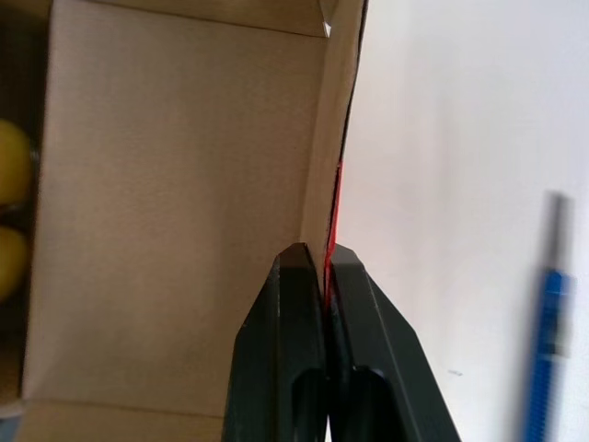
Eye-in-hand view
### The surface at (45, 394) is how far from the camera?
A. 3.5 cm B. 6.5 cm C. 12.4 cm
C

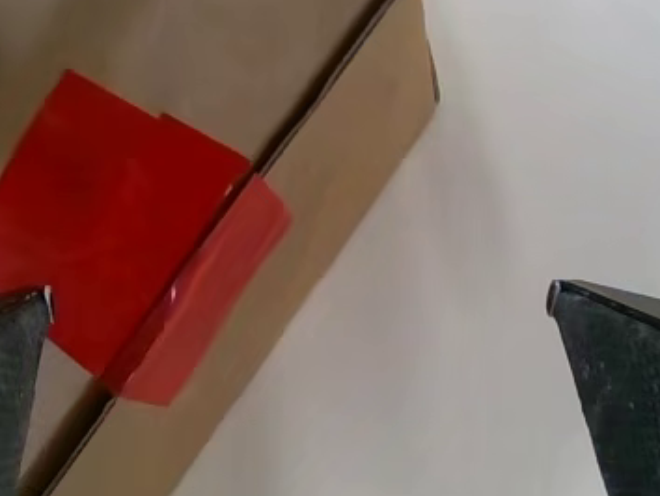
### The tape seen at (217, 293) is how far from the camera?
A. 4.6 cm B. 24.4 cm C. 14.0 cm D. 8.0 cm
C

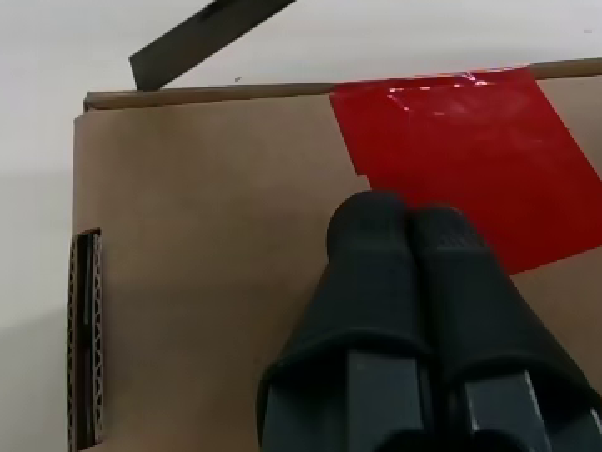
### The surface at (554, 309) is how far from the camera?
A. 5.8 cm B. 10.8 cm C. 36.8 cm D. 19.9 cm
B

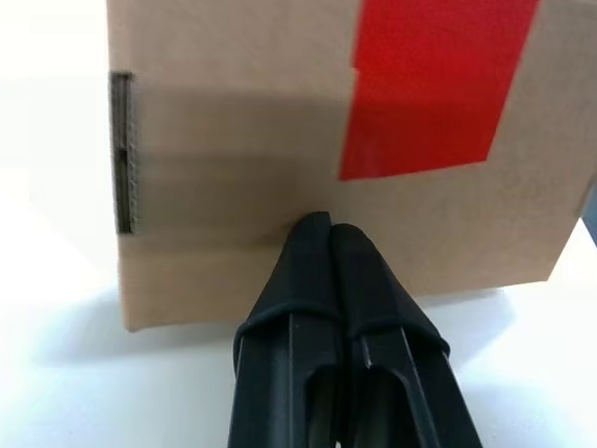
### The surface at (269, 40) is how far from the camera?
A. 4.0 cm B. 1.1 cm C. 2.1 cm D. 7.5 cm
D

